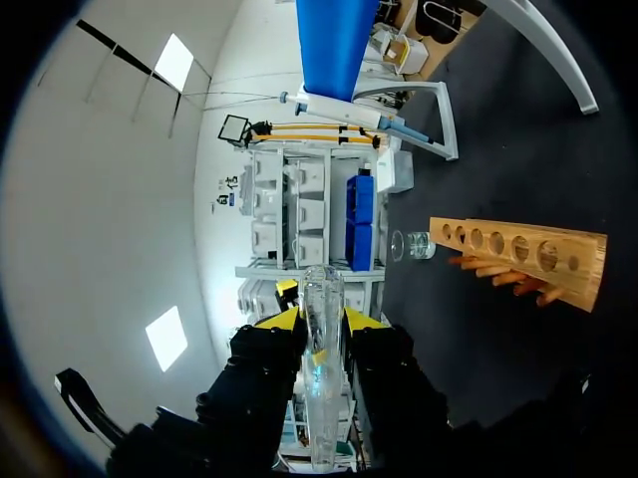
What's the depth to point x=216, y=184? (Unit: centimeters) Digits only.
233.8
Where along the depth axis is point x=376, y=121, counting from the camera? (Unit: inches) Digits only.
9.9
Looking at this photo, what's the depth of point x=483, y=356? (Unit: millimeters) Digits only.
202
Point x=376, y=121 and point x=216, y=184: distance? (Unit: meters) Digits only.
2.551
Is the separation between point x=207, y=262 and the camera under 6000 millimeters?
Yes.
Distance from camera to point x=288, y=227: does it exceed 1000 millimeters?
Yes.
